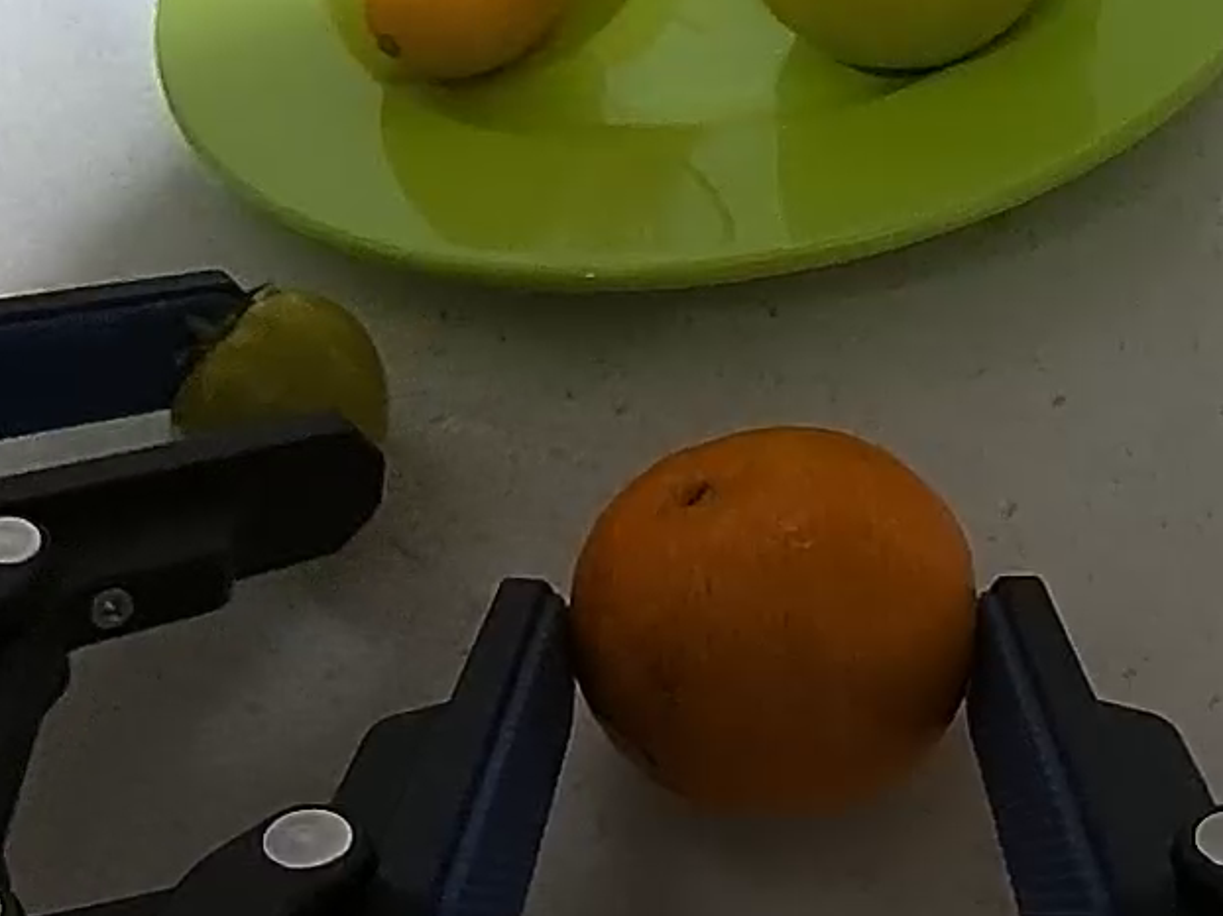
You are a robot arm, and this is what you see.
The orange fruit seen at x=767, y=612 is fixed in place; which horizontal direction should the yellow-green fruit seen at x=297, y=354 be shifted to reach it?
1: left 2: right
2: right

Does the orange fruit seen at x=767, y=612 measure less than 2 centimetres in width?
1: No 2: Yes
1: No

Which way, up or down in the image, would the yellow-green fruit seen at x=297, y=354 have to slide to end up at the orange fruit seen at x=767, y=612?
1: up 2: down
2: down

